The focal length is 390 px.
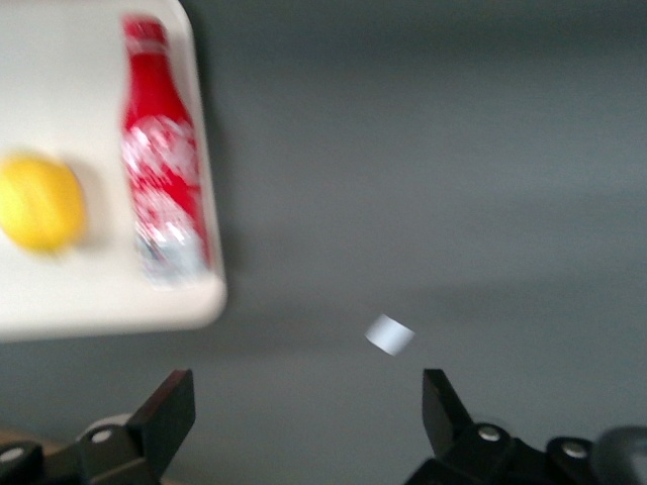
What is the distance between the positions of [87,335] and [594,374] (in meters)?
0.471

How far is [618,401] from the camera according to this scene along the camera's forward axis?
36.7cm

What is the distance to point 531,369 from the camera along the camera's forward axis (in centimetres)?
36.0

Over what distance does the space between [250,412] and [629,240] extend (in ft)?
1.233

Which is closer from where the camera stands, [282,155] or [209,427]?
[282,155]

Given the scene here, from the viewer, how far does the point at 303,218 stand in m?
0.332

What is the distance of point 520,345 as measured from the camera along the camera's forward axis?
1.165 ft

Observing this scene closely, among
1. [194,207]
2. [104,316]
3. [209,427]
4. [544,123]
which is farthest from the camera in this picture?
[209,427]

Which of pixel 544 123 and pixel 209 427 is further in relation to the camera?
pixel 209 427

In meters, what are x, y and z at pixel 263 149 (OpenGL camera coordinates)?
(-0.053, 0.078, -0.321)

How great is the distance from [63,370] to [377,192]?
33.1cm

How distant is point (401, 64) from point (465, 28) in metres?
0.056

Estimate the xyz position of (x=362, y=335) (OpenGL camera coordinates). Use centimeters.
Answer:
(3.1, -8.4, -35.2)

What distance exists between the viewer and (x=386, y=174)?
0.325 meters

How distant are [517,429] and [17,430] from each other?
47.9cm

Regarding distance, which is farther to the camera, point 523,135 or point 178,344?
point 178,344

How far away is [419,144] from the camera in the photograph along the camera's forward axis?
1.051 ft

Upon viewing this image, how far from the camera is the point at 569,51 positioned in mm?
307

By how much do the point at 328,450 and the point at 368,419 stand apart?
0.167 ft

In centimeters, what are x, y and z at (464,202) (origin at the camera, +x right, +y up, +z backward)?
(11.6, 3.4, -33.0)

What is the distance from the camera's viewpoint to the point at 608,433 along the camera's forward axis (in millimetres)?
368

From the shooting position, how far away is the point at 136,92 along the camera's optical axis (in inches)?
10.67

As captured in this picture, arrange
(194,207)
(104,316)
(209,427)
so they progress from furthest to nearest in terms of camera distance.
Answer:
(209,427) > (104,316) > (194,207)
